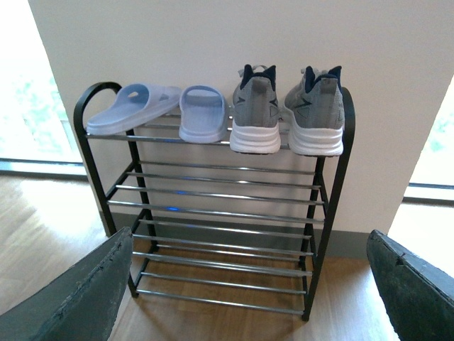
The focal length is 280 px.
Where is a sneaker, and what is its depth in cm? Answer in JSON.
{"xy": [313, 109], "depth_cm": 40.8}
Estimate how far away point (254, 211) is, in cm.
84.5
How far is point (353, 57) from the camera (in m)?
0.538
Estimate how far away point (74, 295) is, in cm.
6.7
